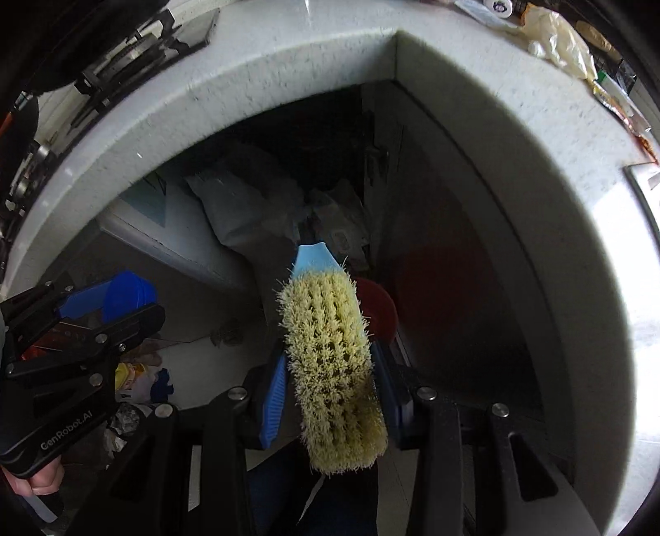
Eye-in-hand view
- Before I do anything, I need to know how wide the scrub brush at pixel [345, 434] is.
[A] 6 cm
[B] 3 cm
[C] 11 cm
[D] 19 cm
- B
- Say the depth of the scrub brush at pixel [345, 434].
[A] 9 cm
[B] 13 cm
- A
